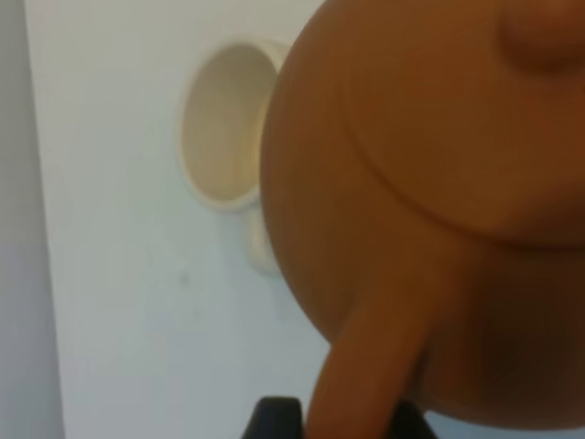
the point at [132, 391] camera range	34.7 centimetres.
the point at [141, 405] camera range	34.2 centimetres.
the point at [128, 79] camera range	36.1 centimetres.
